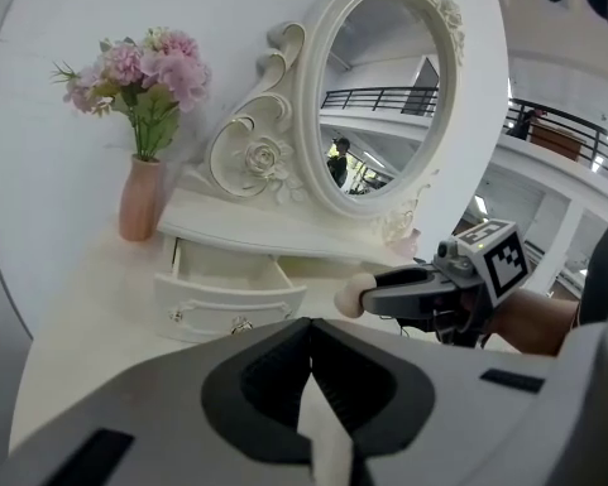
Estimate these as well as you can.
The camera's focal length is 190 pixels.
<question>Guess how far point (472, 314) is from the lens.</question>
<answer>roughly 15.6 cm</answer>
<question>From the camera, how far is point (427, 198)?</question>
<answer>roughly 62.3 cm</answer>
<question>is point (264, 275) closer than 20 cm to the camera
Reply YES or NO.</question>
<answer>NO</answer>
